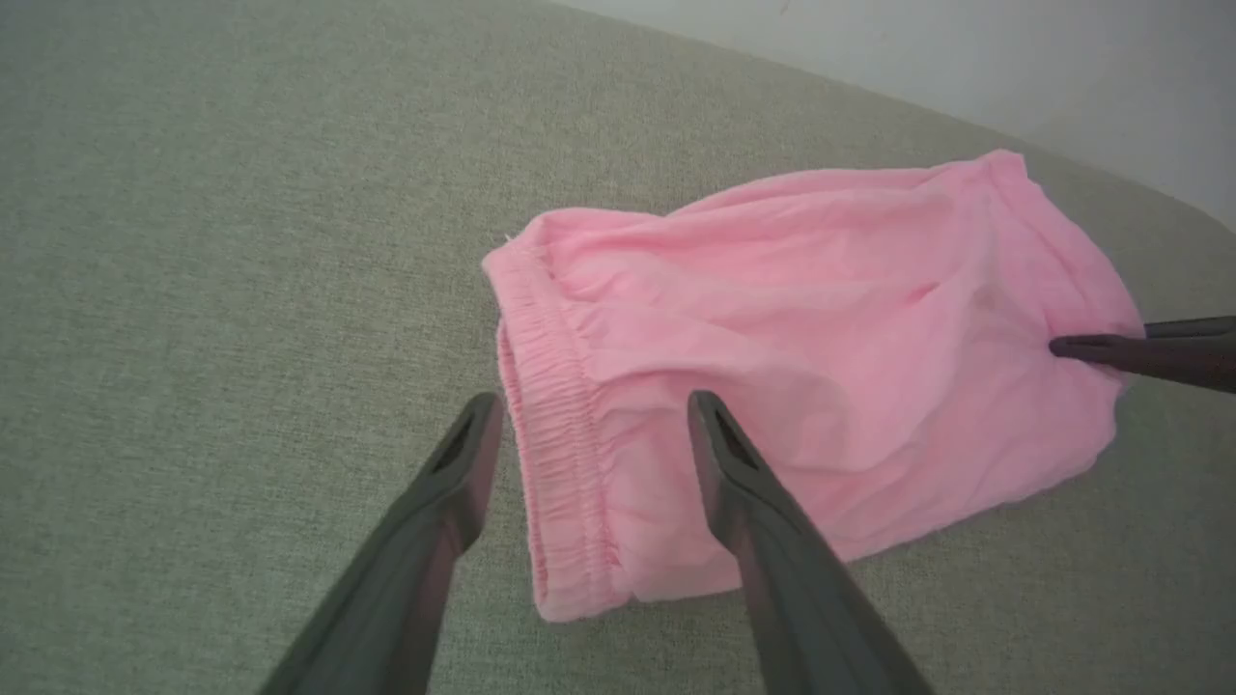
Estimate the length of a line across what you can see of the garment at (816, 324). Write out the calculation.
Physical span ≈ 16.8 cm
Endpoints: (793, 174), (853, 558)
Span in pixels = √((853 − 793)² + (558 − 174)²) = 389 px
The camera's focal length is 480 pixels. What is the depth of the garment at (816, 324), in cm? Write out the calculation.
Distance from the camera = focal length × physical span / span in pixels = 480 × 16.8 / 389 = 20.7 cm
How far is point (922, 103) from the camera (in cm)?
52.0
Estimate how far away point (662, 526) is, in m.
0.134
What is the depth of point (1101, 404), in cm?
20.6
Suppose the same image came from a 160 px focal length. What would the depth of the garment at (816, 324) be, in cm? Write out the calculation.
Distance from the camera = focal length × physical span / span in pixels = 160 × 16.8 / 389 = 6.9 cm
